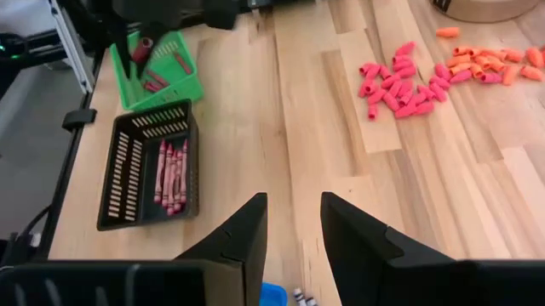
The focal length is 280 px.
1. Which has the larger depth value, the spot at [19, 163] or the green basket at pixel [160, 66]?
[1] the green basket at pixel [160, 66]
[2] the spot at [19, 163]
2
2. Which has the larger depth value, the black basket at pixel [152, 168] or the spot at [251, 212]?
[1] the black basket at pixel [152, 168]
[2] the spot at [251, 212]
1
3. Which has the larger depth value, the spot at [336, 265] or the spot at [161, 113]?
[1] the spot at [161, 113]
[2] the spot at [336, 265]
1
4. What's the camera depth reading for the spot at [174, 242]?
[1] 13.1 inches
[2] 24.2 inches
1
